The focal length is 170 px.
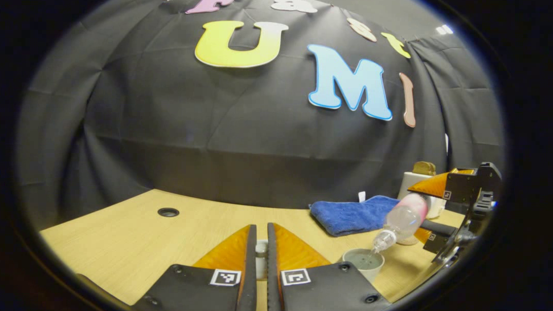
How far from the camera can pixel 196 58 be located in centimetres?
42.5

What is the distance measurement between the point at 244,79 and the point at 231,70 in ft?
0.21

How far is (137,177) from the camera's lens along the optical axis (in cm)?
42.7

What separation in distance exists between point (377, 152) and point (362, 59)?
461mm

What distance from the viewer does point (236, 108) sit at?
0.47m

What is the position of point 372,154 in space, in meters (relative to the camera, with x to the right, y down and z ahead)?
(0.361, -0.003, 0.541)

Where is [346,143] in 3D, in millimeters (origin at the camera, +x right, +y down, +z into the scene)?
(239, -47, 525)

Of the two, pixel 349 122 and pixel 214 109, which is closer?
pixel 214 109

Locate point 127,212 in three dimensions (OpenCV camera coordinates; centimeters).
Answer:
(-34.1, 15.5, 24.1)

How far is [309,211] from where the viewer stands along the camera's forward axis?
20.05 inches

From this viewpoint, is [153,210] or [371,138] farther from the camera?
[371,138]

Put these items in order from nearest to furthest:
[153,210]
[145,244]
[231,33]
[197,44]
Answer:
[145,244] < [153,210] < [197,44] < [231,33]

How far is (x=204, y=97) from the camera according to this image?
0.45 meters

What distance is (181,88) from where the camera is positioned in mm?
425

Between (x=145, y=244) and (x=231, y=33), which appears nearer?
(x=145, y=244)

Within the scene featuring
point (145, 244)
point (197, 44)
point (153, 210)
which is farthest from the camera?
point (197, 44)

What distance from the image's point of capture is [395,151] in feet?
1.83

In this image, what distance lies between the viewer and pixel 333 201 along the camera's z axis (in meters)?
0.53

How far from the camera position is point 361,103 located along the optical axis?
53.0 cm

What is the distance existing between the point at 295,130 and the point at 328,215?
0.971ft

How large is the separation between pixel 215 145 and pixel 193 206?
21.4cm

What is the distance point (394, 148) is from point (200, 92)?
30.06 inches

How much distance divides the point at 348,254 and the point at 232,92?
1.758 feet
